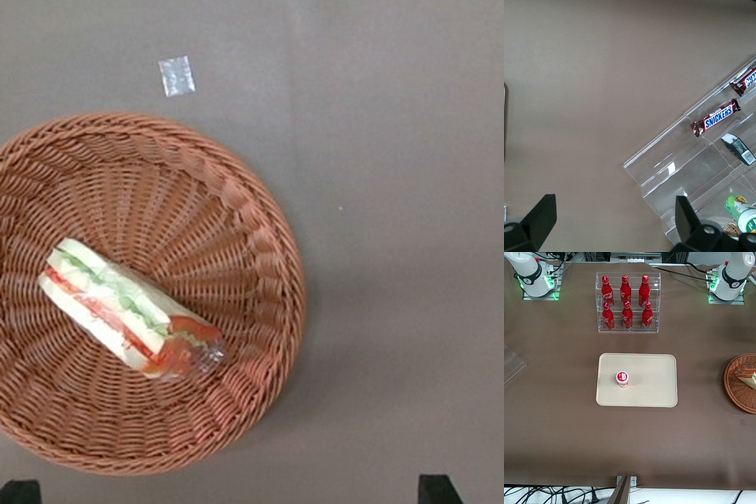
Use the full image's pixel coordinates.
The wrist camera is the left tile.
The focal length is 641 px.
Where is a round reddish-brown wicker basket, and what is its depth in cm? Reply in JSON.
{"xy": [122, 162], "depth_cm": 53.3}
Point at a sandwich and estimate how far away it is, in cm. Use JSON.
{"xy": [129, 312], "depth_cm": 45.9}
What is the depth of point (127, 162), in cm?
53.2
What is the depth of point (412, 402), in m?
0.577
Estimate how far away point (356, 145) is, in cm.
54.4
